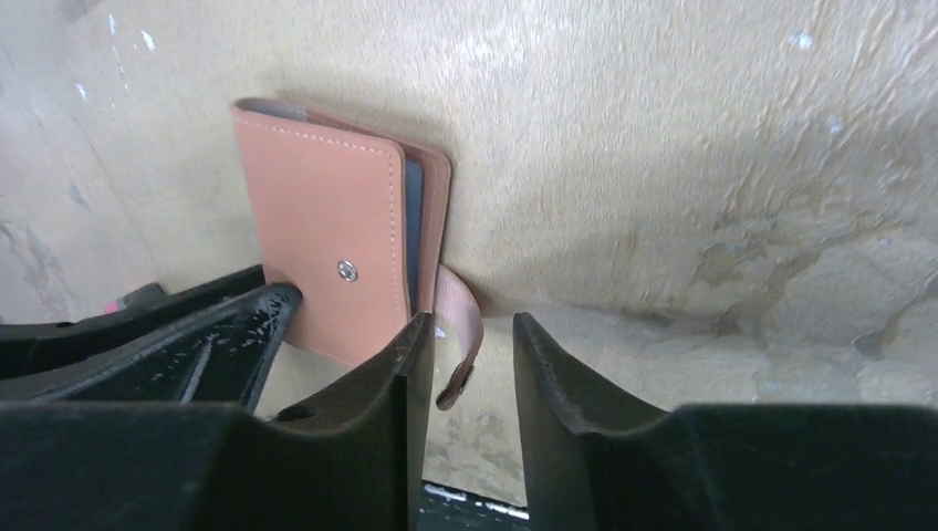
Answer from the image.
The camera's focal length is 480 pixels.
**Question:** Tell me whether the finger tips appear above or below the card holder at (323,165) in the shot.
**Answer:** below

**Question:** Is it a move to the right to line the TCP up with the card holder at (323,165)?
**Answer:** no

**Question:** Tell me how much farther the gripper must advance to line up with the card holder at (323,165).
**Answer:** 1.6 in

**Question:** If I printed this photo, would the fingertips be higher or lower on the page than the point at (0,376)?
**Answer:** higher

